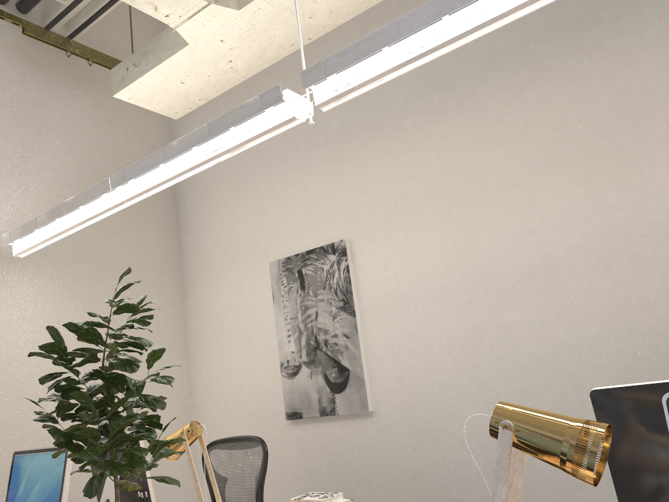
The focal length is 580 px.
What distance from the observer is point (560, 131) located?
3.29 metres

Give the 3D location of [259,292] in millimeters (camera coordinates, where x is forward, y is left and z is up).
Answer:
(4559, 594, -256)

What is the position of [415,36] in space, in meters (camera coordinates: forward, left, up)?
(2.04, -0.28, 0.79)

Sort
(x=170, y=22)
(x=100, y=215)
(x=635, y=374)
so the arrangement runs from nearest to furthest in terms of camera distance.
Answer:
(x=170, y=22) → (x=635, y=374) → (x=100, y=215)

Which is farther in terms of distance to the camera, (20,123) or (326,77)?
(20,123)

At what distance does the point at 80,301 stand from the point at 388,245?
2327mm

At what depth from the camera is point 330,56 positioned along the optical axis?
2169mm

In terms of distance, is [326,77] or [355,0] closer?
[326,77]

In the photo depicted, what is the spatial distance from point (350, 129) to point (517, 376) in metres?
2.06

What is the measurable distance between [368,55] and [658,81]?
1.84 metres

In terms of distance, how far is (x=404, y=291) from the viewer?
12.4ft

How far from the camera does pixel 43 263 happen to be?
4.15 meters

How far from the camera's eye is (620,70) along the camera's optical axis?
3.13 metres

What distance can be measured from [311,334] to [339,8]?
2.22 m

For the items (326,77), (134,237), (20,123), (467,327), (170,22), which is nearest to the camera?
(326,77)

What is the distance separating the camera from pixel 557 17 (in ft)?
11.1

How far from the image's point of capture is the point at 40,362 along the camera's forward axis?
3972 millimetres

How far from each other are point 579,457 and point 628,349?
2.01 metres

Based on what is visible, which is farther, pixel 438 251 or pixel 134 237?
pixel 134 237

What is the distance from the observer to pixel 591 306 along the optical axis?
3098 millimetres

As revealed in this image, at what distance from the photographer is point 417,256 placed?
3.75 metres

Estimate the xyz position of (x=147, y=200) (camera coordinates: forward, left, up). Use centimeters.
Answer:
(503, 163, 52)

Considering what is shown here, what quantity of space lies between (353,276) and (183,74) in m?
1.71
